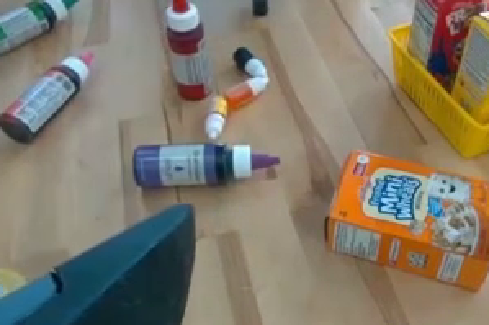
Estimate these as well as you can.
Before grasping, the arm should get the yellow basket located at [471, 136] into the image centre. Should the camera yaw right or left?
right
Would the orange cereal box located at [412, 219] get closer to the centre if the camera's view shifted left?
no
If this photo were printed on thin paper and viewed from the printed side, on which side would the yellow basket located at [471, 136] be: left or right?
right
